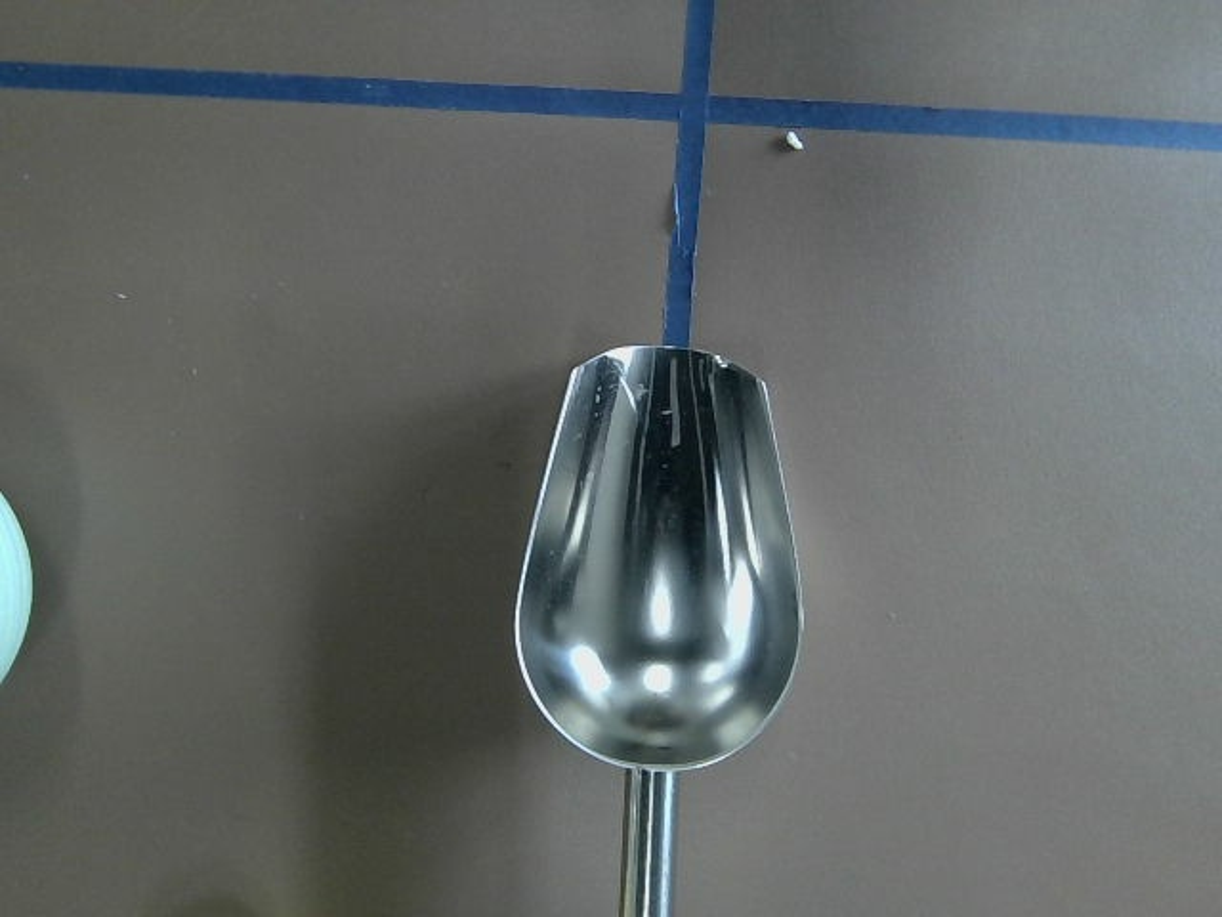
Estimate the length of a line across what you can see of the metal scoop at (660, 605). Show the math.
Physical span ~ 18.4 cm
Endpoints: (624, 825), (703, 352)
Span in the image = sqrt((703 - 624)**2 + (825 - 352)**2) = 480 px
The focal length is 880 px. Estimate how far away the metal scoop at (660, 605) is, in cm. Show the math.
Depth = focal length * physical span / span in the image = 880 * 18.4 / 480 = 33.7 cm
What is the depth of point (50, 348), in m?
0.343
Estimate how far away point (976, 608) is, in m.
0.334
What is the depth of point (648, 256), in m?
0.333
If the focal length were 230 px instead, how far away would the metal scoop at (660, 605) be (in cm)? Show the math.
Depth = focal length * physical span / span in the image = 230 * 18.4 / 480 = 8.8 cm
